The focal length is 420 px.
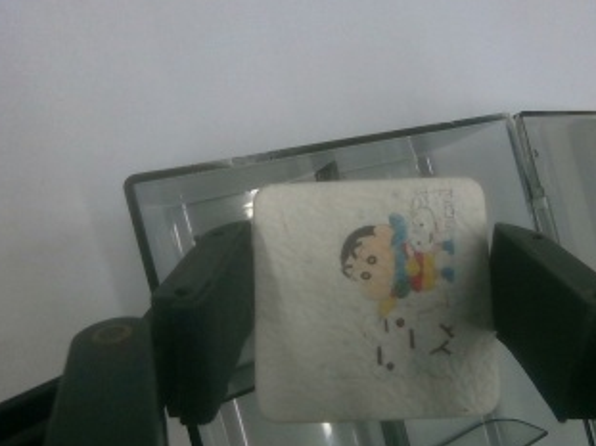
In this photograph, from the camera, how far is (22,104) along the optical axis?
13.5 centimetres

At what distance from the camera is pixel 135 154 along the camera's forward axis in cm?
14.3

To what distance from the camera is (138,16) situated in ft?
0.484

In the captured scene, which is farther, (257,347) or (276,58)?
(276,58)

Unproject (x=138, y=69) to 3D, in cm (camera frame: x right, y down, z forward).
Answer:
(-5.4, -5.2, 14.6)

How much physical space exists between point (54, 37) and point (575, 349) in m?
0.164

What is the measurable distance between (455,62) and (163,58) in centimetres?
12.8

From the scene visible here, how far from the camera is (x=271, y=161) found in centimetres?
10.2

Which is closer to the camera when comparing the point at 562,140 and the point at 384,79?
the point at 384,79

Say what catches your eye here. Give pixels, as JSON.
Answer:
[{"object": "open clear plastic box", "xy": [313, 156]}]

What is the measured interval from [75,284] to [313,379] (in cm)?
8.8

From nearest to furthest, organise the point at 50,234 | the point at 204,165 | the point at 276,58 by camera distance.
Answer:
the point at 204,165 → the point at 50,234 → the point at 276,58

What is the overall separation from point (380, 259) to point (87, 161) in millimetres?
103

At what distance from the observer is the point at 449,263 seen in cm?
8.5

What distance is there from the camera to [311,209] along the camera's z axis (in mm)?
89

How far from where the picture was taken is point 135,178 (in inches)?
3.82

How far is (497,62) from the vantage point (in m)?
0.197

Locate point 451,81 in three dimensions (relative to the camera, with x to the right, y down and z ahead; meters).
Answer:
(0.071, -0.066, 0.187)
